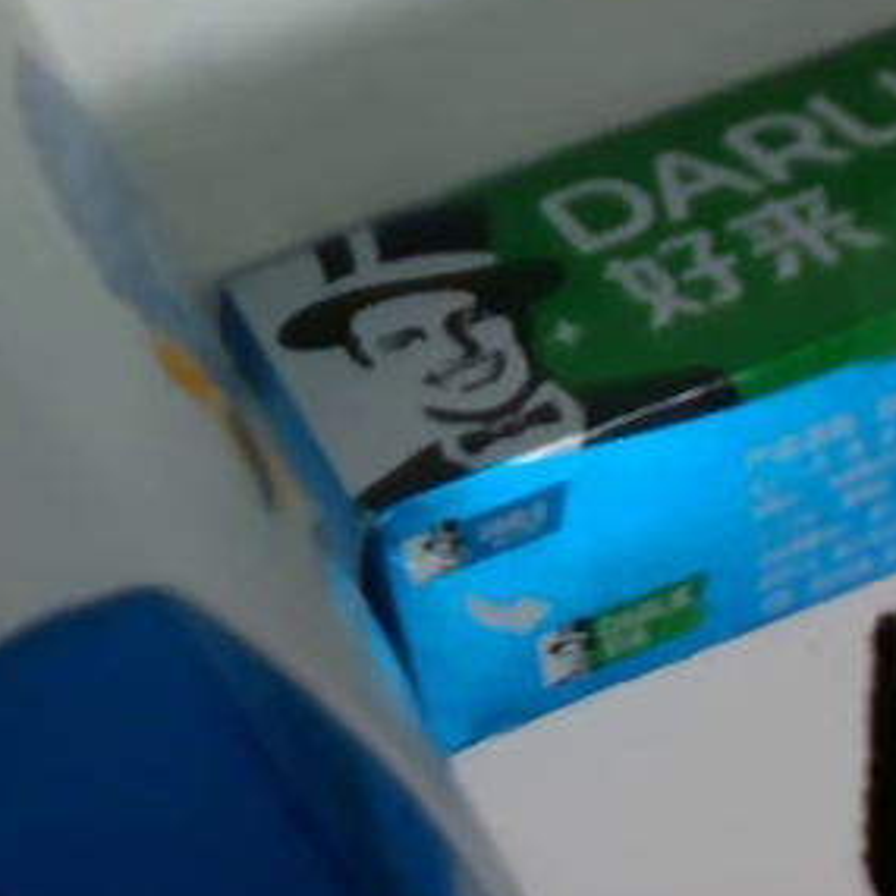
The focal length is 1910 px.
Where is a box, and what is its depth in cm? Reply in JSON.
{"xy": [699, 372], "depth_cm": 21.9}
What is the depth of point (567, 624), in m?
0.226
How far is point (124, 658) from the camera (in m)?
0.117
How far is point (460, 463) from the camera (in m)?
0.214
